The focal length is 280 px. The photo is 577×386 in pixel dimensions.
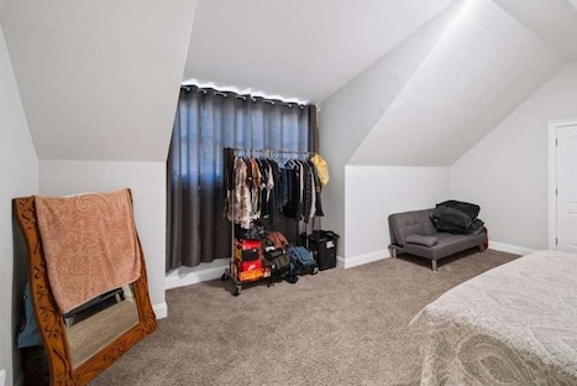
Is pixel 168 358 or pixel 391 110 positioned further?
pixel 391 110

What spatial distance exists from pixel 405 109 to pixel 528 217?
2.71 metres

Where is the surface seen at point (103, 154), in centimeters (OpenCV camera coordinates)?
(-140, -32, 234)

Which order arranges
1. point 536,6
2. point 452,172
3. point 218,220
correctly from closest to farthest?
1. point 536,6
2. point 218,220
3. point 452,172

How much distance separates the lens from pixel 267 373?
6.17ft

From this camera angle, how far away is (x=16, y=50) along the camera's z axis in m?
1.65

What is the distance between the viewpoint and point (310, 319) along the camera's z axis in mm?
2478

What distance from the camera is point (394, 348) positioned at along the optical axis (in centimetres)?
202

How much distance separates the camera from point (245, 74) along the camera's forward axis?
293cm

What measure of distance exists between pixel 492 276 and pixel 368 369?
38.7 inches

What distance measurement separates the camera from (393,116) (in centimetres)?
303

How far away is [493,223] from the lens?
422 centimetres

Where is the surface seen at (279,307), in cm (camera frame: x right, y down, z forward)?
(-5, 104, 272)

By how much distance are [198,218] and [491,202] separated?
4.38m

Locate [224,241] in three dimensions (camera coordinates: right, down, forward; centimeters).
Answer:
(-70, 54, 341)

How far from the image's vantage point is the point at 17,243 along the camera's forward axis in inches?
76.4

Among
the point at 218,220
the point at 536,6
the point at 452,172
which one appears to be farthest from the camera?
the point at 452,172

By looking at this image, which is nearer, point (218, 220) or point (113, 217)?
point (113, 217)

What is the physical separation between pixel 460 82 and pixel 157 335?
3814 millimetres

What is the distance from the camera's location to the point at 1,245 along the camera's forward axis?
1660 millimetres

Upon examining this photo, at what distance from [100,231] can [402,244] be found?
3.41m

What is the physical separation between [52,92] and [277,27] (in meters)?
1.61

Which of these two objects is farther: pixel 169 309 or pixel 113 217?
pixel 169 309
